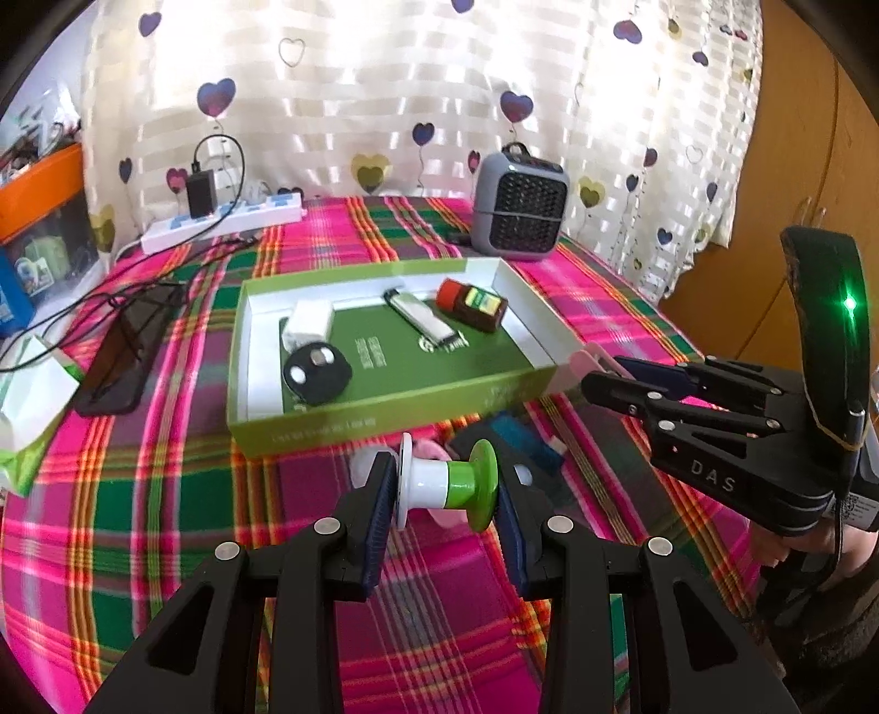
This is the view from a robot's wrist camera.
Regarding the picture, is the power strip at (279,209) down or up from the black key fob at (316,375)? Up.
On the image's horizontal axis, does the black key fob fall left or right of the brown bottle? Left.
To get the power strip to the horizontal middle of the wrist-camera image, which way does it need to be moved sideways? Right.
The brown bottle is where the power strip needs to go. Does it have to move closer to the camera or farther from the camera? Closer.
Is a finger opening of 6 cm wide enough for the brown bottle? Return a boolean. True
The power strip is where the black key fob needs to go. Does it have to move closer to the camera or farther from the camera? Farther.
